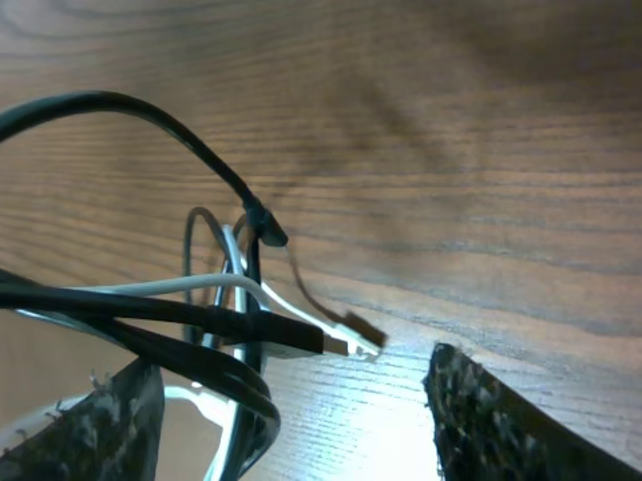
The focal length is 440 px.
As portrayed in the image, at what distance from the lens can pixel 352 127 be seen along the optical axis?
23.2cm

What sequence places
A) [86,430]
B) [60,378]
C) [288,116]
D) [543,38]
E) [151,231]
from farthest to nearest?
[60,378] > [151,231] > [288,116] > [543,38] > [86,430]

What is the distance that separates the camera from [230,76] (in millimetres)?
263

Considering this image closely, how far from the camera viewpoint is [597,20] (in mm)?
187

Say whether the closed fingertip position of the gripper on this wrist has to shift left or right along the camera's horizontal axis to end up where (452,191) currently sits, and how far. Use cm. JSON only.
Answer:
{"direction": "right", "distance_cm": 7.1}

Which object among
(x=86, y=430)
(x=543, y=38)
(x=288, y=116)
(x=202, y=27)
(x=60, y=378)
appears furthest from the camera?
(x=60, y=378)

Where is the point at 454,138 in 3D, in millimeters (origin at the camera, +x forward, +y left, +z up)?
(212, -63, 49)

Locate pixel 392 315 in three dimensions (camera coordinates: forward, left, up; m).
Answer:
(0.228, -0.036, -0.039)

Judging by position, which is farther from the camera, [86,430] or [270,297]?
[270,297]

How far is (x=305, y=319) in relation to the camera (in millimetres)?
247

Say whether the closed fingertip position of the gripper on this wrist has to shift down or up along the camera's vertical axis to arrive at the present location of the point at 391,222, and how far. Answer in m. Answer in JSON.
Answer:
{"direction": "up", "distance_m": 0.044}

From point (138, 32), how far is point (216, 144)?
0.359 ft

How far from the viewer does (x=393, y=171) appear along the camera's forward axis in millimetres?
224

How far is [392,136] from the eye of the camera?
0.224 m

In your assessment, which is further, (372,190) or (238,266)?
(238,266)

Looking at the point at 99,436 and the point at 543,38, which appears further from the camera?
the point at 543,38

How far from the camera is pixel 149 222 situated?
11.70 inches

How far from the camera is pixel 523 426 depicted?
6.5 centimetres

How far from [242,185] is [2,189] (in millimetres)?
274

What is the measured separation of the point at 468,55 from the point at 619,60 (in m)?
0.058

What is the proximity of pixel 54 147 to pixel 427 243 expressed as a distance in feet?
1.011

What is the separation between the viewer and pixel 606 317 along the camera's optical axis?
190 millimetres

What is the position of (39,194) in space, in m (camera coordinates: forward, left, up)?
(0.350, 0.240, 0.040)

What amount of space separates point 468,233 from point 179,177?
183mm

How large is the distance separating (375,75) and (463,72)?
0.043 m

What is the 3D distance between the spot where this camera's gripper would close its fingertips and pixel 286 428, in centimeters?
18.0

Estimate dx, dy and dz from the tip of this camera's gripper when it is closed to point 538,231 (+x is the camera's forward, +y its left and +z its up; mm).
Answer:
(104, -103, 38)
